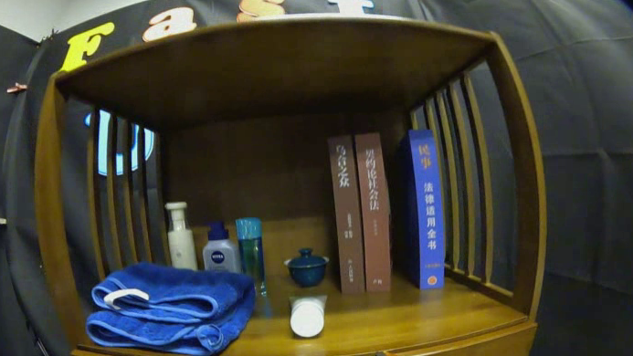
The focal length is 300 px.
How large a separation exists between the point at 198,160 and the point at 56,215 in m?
0.378

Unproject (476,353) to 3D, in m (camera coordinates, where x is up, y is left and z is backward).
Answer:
(-0.187, -0.165, -0.215)

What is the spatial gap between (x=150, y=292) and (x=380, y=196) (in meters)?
0.354

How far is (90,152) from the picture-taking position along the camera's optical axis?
1.142 ft

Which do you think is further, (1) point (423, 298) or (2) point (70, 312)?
(1) point (423, 298)

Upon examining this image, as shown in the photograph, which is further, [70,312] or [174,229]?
[174,229]

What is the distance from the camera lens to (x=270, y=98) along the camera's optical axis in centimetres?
51.5

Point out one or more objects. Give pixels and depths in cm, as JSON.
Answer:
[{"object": "small white bottle", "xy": [308, 316], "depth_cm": 28.0}, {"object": "towel", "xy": [172, 308], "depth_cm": 26.6}]

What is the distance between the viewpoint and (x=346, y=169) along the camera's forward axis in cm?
45.4

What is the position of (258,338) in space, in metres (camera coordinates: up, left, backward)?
(-0.197, 0.064, -0.276)

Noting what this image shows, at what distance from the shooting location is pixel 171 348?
0.757 feet

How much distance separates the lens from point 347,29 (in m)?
0.308

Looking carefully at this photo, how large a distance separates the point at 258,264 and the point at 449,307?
0.301 metres

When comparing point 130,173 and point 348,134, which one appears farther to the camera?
point 348,134

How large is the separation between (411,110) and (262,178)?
35.8 centimetres

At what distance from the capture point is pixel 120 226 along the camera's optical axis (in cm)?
39.5

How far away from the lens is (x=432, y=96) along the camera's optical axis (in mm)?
521

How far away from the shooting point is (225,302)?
0.283 metres
